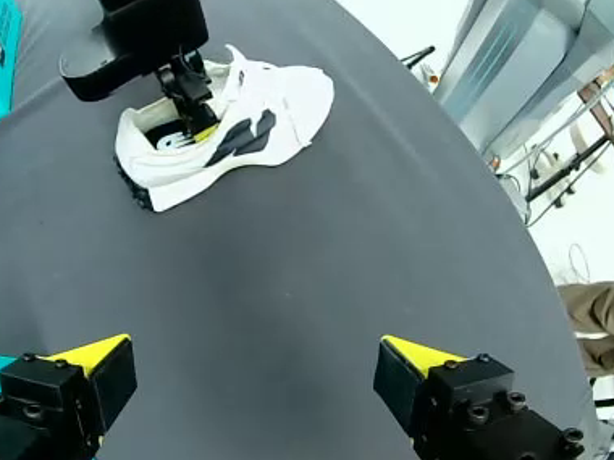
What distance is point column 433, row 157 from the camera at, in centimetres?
47.6 cm
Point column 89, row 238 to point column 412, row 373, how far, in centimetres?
37.4 cm
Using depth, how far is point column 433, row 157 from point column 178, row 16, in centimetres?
40.0 cm
